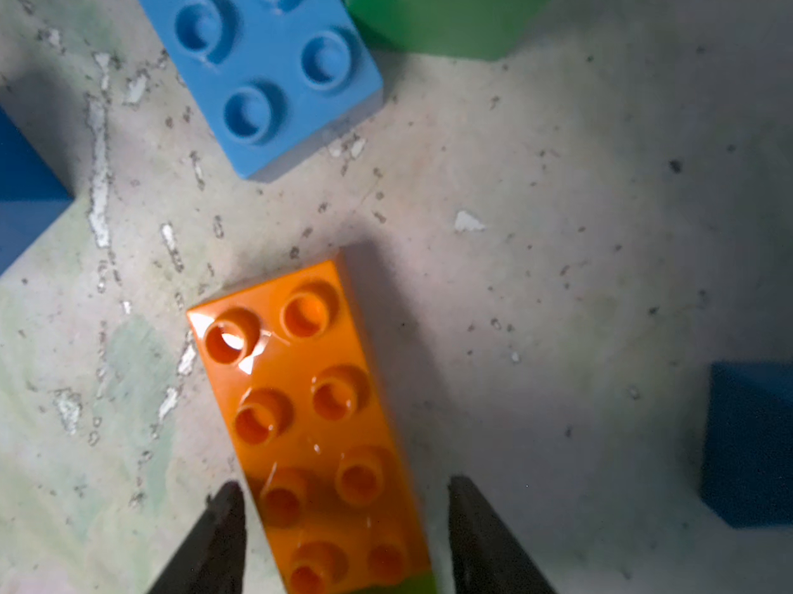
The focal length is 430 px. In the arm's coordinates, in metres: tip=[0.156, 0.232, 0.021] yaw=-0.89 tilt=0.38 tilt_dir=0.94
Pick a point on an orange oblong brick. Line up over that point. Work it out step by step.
Orange oblong brick: pixel (309, 425)
Spot straight below the gripper: (339, 498)
Offset right in the picture ≈ -0.005 m
Offset up in the picture ≈ 0.019 m
Picture right, in the arm's axes = (cos(yaw), sin(yaw)) = (cos(-0.89), sin(-0.89)) = (0.629, -0.777)
Picture up, in the arm's axes = (-sin(yaw), cos(yaw)) = (0.777, 0.629)
Move = offset right × picture right + offset up × picture up = -0.005 × (0.629, -0.777) + 0.019 × (0.777, 0.629) = (0.012, 0.016) m
Target = tip + move = (0.156, 0.232) + (0.012, 0.016) = (0.168, 0.248) m
Length of the move = √(0.012² + 0.016²) = 0.02000 m
Already lined up (within 0.02 m)? 0.02000 ≥ 0.02, so no
